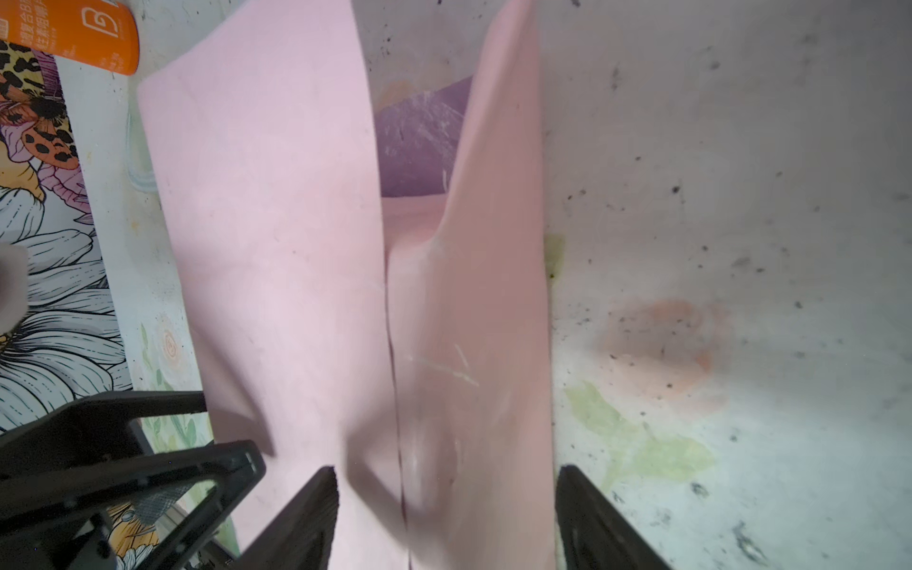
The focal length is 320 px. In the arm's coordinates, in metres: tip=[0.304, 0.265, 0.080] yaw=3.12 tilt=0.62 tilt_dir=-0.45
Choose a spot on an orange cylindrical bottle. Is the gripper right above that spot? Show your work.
Orange cylindrical bottle: at (83, 30)
Going straight down, the gripper lands at: (522, 388)
Error right in the picture: about -0.360 m
Error up in the picture: about 0.213 m
Picture right, in the arm's axes = (cos(yaw), sin(yaw)) = (cos(3.12), sin(3.12)) = (-1.000, 0.022)
Picture up, in the arm's axes = (-sin(yaw), cos(yaw)) = (-0.022, -1.000)
Move = error right * picture right + error up * picture up = -0.360 * (-1.000, 0.022) + 0.213 * (-0.022, -1.000) = (0.355, -0.221) m
Target = tip + move = (0.304, 0.265) + (0.355, -0.221) = (0.659, 0.044) m
Distance to move = sqrt(0.355^2 + (-0.221)^2) = 0.418 m
Lined up (within 0.02 m)? 0.418 >= 0.02, so no
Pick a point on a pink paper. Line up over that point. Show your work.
Pink paper: at (280, 224)
Going straight down, the gripper lands at: (522, 388)
Error right in the picture: about -0.043 m
Error up in the picture: about 0.070 m
Picture right, in the arm's axes = (cos(yaw), sin(yaw)) = (cos(3.12), sin(3.12)) = (-1.000, 0.022)
Picture up, in the arm's axes = (-sin(yaw), cos(yaw)) = (-0.022, -1.000)
Move = error right * picture right + error up * picture up = -0.043 * (-1.000, 0.022) + 0.070 * (-0.022, -1.000) = (0.041, -0.071) m
Target = tip + move = (0.304, 0.265) + (0.041, -0.071) = (0.345, 0.194) m
Distance to move = sqrt(0.041^2 + (-0.071)^2) = 0.082 m
Lined up already (within 0.02 m)? 0.082 >= 0.02, so no
